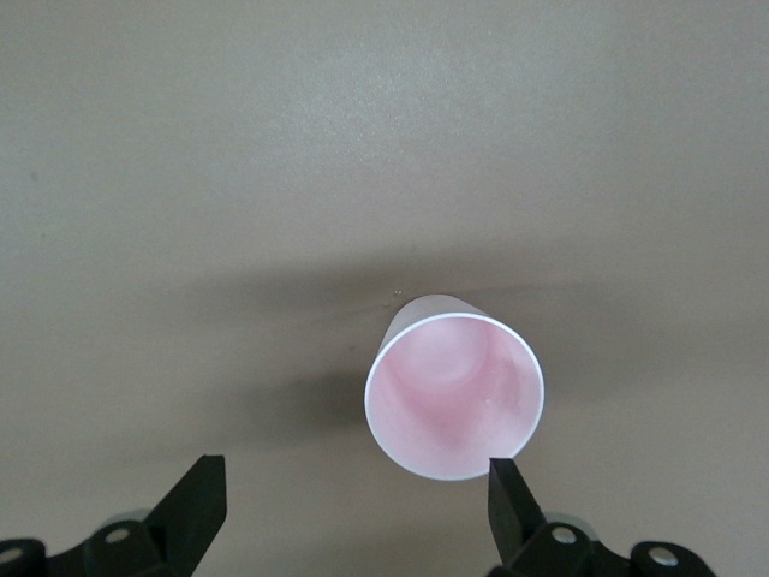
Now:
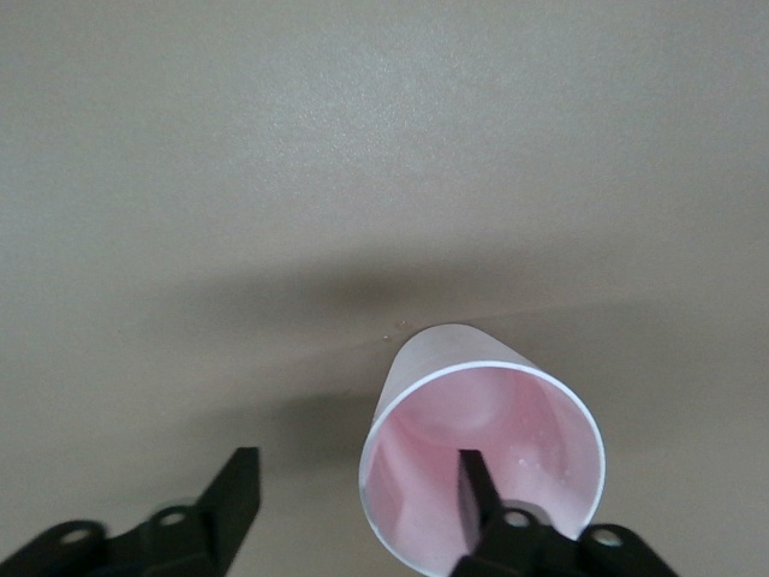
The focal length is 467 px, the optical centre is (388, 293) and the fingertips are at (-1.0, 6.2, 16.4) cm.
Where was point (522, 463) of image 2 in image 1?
[488, 402]
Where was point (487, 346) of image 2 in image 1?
[464, 308]
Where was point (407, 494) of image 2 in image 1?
[399, 420]
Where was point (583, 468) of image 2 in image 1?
[530, 399]
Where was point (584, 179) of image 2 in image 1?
[549, 182]
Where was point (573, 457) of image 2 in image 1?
[523, 392]
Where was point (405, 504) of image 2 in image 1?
[398, 426]
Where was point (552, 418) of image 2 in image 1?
[512, 363]
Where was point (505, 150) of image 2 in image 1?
[486, 157]
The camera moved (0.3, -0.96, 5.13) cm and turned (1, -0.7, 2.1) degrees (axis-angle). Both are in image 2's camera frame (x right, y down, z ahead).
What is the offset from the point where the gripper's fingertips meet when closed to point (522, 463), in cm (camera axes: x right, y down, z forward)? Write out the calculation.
In image 1: (488, 402)
Lens distortion: small
Corrected for the turn = (488, 402) rotated by (-1, 0.7, -2.1) degrees = (499, 407)
Disparity in y = 407 − 463 = -56 px
Pixels from centre = 407 − 293 = 114 px
Depth = (focal length × move down − pixels from centre × move ahead) ÷ disparity = (467 × (-0.96) − 114 × 5.13) ÷ (-56) = (-448.32 − 584.82) ÷ (-56) = -1033.14 ÷ (-56) = 18.4 cm
Right of the camera = (x − centre x) × depth ÷ focal length = (522 − 388) × 18.4 ÷ 467 = 5.3 cm
Down from the camera = (y − centre y) × depth ÷ focal length = (463 − 293) × 18.4 ÷ 467 = 6.7 cm
Offset = (right, down, depth) − fingertips = (5.3, 6.7, 18.4) − (-1.0, 6.2, 16.4) = (6.3, 0.5, 2.0) cm
Would the fingertips close on that exact spot? no
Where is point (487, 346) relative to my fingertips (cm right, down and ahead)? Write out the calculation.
In image 1: (464, 308)
Lens distortion: small
Corrected for the turn = (464, 308) rotated by (-1, 0.7, -2.1) degrees = (471, 313)
Disparity in y = 313 − 346 = -33 px
Pixels from centre = 313 − 293 = 20 px
Depth = (focal length × move down − pixels from centre × move ahead) ÷ disparity = (467 × (-0.96) − 20 × 5.13) ÷ (-33) = (-448.32 − 102.6) ÷ (-33) = -550.92 ÷ (-33) = 16.7 cm
Right of the camera = (x − centre x) × depth ÷ focal length = (487 − 388) × 16.7 ÷ 467 = 3.5 cm
Down from the camera = (y − centre y) × depth ÷ focal length = (346 − 293) × 16.7 ÷ 467 = 1.9 cm
Offset = (right, down, depth) − fingertips = (3.5, 1.9, 16.7) − (-1.0, 6.2, 16.4) = (4.5, -4.3, 0.3) cm
Would the fingertips close on that exact spot? no
